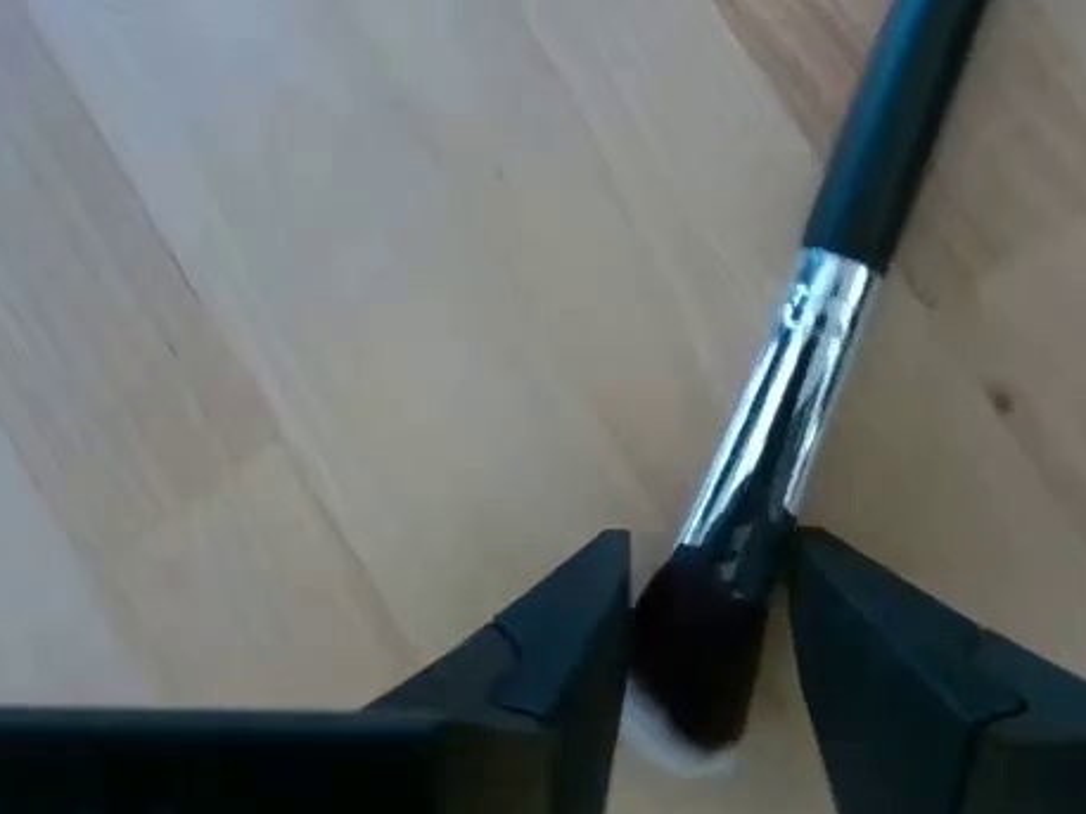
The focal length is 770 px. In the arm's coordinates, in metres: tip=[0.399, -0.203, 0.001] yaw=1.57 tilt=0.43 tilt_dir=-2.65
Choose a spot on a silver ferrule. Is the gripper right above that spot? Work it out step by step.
Silver ferrule: pixel (786, 407)
Spot straight below the gripper: (713, 568)
Offset right in the picture ≈ 0.011 m
Offset up in the picture ≈ 0.022 m
Picture right, in the arm's axes = (cos(yaw), sin(yaw)) = (cos(1.57), sin(1.57)) = (0.001, 1.000)
Picture up, in the arm's axes = (-sin(yaw), cos(yaw)) = (-1.000, 0.001)
Move = offset right * picture right + offset up * picture up = 0.011 * (0.001, 1.000) + 0.022 * (-1.000, 0.001) = (-0.022, 0.011) m
Target = tip + move = (0.399, -0.203) + (-0.022, 0.011) = (0.377, -0.192) m
Length of the move = sqrt((-0.022)^2 + 0.011^2) = 0.025 m
Lined up (within 0.02 m)? 0.025 >= 0.02, so no
